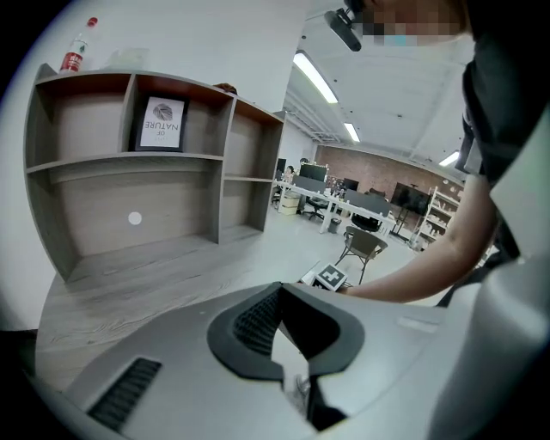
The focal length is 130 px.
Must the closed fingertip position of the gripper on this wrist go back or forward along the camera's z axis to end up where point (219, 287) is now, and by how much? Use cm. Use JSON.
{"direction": "forward", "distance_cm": 22.8}

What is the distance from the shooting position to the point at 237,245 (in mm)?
552

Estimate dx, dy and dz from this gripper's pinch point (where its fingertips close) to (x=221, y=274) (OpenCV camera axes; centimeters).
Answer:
(-18.6, 12.7, 27.3)

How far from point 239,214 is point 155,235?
0.419m

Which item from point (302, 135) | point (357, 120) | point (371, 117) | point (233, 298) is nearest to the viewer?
point (233, 298)

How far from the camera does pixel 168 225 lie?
44.6cm

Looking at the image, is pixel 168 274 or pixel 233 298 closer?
pixel 233 298

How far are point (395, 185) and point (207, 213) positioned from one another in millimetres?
5506

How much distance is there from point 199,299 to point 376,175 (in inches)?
216.72

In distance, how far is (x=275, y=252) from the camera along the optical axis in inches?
22.13

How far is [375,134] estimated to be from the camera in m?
2.949

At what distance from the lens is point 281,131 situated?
1.729 ft

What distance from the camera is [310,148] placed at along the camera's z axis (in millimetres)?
4833

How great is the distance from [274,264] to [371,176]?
5186 millimetres

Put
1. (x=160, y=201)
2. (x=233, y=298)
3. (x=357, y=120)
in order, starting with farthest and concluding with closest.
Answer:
1. (x=357, y=120)
2. (x=160, y=201)
3. (x=233, y=298)

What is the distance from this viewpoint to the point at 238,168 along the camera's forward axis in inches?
23.33

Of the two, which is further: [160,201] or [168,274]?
[160,201]

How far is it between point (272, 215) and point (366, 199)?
6.750ft

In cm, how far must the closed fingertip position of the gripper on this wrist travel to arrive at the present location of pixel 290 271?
38.2

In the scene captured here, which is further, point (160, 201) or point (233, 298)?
point (160, 201)

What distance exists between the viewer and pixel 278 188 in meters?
3.861

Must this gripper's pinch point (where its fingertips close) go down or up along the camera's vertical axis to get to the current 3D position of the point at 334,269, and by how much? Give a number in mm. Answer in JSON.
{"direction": "down", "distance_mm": 81}

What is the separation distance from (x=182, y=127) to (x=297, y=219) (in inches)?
119.44

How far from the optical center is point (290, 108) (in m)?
3.038

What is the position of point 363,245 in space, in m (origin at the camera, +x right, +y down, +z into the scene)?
(0.959, 0.290, 1.248)

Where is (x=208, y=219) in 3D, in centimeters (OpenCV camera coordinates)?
(-31.8, 0.3, 56.6)

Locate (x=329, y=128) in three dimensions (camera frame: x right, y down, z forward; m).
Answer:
(1.752, -2.984, 3.583)
